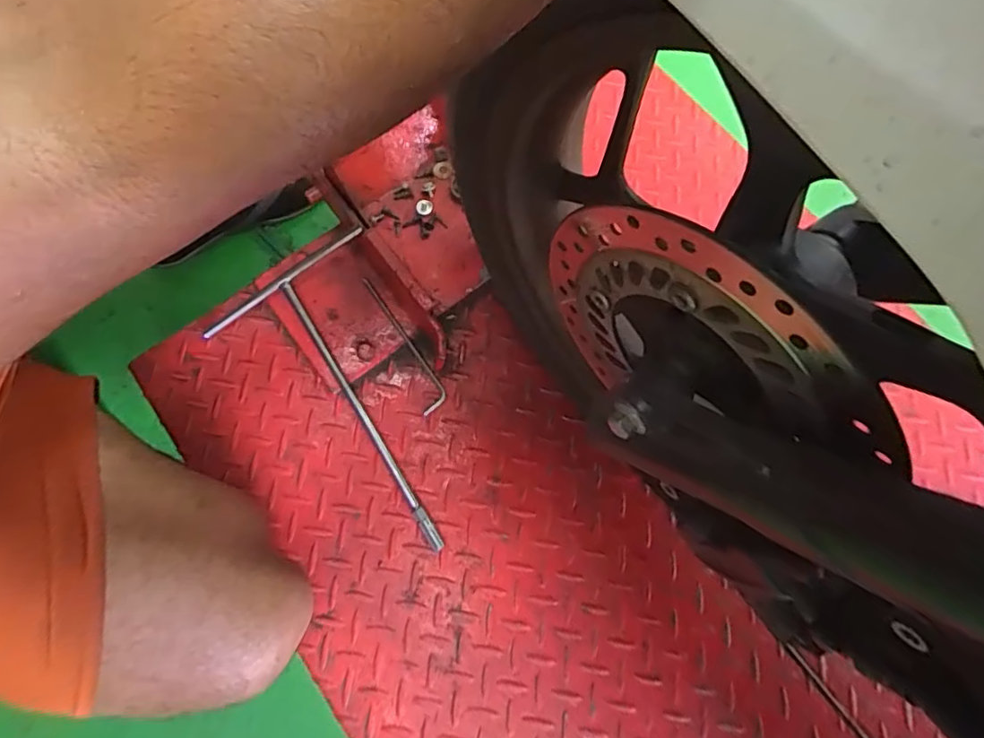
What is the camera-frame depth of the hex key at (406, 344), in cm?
57.3
